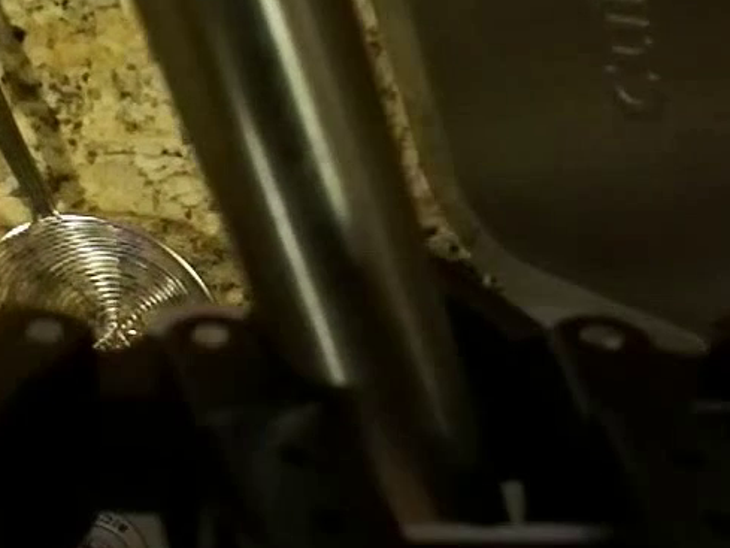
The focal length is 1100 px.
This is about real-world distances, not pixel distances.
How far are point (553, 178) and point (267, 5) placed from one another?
1.306 feet

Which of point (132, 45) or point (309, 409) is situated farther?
point (132, 45)

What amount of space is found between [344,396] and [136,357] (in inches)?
0.96

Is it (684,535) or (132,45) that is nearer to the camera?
(684,535)

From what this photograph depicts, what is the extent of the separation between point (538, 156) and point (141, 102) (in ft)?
0.559

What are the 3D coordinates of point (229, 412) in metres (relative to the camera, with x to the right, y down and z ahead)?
(-0.014, 0.014, 0.110)

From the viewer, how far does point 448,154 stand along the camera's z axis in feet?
1.624

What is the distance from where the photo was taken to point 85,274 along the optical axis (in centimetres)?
51.9

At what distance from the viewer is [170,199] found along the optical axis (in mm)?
499

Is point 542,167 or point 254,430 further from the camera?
point 542,167

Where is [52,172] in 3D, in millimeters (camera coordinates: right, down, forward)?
(-143, -46, 487)

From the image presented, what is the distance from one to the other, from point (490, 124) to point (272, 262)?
38.3 cm

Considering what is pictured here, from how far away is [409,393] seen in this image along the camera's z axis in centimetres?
11.6

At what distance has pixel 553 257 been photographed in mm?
501

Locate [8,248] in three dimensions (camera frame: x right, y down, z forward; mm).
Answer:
(-171, -11, 507)

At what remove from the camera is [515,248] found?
51.0 centimetres

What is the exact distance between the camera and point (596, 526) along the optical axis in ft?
0.330

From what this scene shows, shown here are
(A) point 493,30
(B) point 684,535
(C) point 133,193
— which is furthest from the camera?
(C) point 133,193

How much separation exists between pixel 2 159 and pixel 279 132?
1.364 ft

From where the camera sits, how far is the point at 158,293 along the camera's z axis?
525mm

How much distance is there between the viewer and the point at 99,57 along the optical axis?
17.93 inches

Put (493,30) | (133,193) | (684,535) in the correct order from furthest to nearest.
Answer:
(133,193), (493,30), (684,535)
